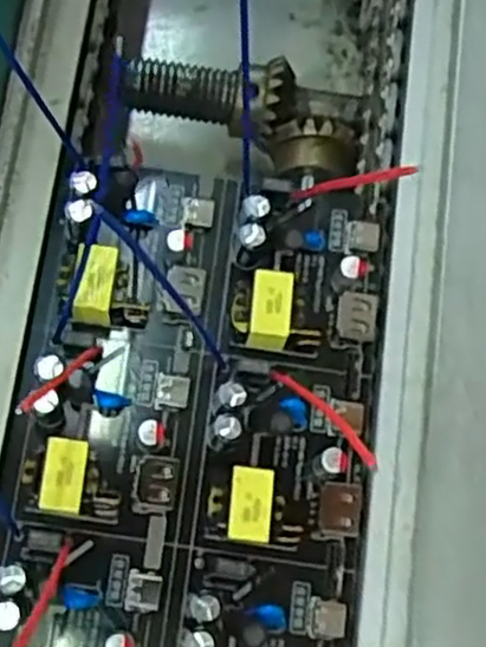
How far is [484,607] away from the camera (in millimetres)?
201

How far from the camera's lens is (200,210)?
0.769 feet

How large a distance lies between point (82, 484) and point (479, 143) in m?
0.144

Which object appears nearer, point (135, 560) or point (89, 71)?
point (135, 560)

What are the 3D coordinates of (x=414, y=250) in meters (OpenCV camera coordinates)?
(0.046, -0.019, 0.237)

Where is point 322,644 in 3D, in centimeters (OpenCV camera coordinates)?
(2.0, 8.0, 20.4)

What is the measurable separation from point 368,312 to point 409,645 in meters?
0.085

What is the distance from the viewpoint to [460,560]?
0.672ft

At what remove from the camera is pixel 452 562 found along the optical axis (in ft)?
0.671

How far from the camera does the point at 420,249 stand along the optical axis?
9.32 inches

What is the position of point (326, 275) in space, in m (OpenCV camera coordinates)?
(0.023, -0.013, 0.236)

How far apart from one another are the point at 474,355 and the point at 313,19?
0.221 metres

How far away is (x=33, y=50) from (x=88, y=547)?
137 mm

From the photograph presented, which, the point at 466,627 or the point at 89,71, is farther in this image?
the point at 89,71

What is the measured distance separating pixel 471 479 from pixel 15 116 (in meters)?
0.151

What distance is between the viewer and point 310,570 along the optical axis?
21.0 cm

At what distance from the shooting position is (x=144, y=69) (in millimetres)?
324

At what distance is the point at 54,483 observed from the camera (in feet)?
0.636

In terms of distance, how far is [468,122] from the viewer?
0.244 m
